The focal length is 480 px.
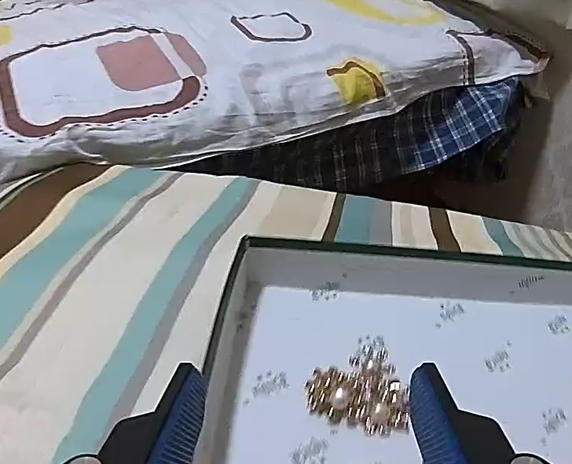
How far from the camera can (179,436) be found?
0.09 m

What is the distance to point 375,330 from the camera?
26.3cm

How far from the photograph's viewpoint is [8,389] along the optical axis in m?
0.21

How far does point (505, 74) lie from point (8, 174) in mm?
778

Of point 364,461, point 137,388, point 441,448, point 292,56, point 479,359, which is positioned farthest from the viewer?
point 292,56

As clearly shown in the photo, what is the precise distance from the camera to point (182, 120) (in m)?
0.52

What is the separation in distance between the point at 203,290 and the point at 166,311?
2.8 centimetres

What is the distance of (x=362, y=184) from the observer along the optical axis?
2.455ft

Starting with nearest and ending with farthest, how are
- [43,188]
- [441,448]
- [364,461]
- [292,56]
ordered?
[441,448] → [364,461] → [43,188] → [292,56]

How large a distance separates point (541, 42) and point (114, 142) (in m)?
0.81

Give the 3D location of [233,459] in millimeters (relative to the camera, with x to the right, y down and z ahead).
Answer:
(-24, 100, 196)

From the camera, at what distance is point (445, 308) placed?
0.28 m

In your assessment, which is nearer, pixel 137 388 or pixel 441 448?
pixel 441 448

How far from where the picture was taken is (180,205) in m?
0.38

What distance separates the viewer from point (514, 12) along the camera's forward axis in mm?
744

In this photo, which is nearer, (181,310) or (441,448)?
(441,448)

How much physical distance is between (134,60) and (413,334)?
49.0cm

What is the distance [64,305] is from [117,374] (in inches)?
2.62

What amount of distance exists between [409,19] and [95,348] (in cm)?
78.1

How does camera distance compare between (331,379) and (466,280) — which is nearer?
(331,379)

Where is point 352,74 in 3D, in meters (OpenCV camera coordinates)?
(0.090, -0.218, 0.639)

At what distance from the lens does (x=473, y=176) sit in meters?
1.02

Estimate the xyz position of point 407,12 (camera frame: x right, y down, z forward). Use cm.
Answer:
(22.4, -41.7, 82.7)
